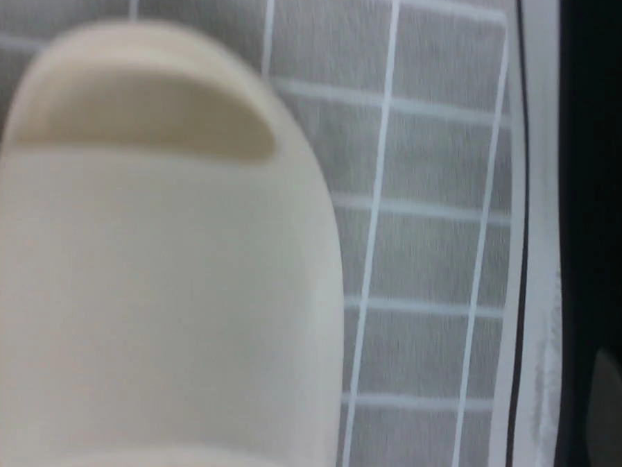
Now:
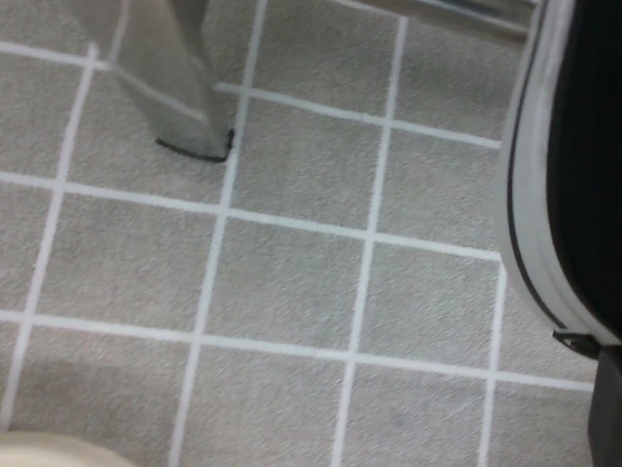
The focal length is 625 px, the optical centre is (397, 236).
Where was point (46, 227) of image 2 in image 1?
out of view
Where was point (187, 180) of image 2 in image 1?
out of view
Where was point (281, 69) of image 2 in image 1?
out of view
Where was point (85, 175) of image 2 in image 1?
out of view
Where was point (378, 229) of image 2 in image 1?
out of view
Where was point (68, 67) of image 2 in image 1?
out of view
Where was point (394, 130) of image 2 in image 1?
out of view
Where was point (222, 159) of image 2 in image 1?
out of view
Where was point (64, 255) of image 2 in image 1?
out of view
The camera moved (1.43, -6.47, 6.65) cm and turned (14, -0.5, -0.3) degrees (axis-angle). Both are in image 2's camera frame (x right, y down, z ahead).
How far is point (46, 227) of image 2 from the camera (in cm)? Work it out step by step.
Same point in image 1: out of view, so can't triangulate
Depth ≈ 18.6 cm
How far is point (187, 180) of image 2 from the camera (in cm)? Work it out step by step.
Same point in image 1: out of view, so can't triangulate
Depth ≈ 19.7 cm
